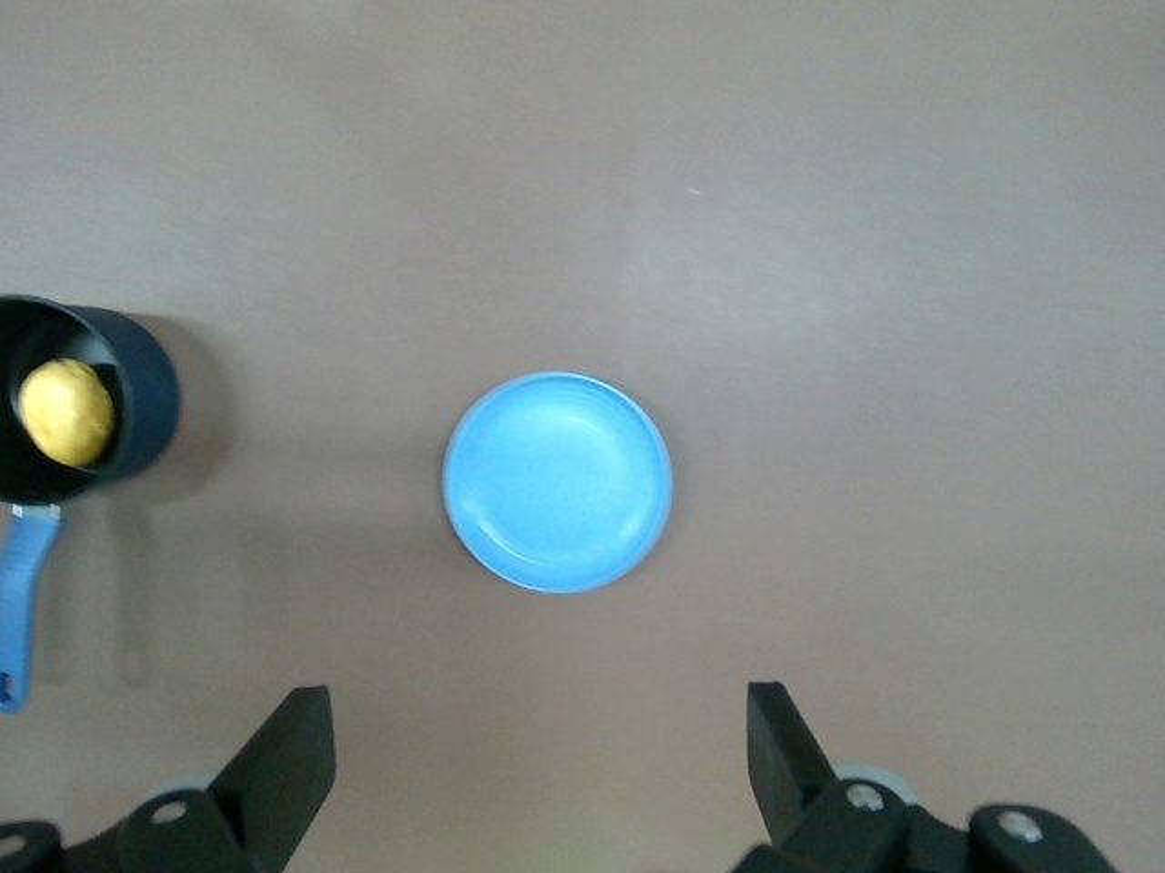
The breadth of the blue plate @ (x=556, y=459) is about 200 mm.
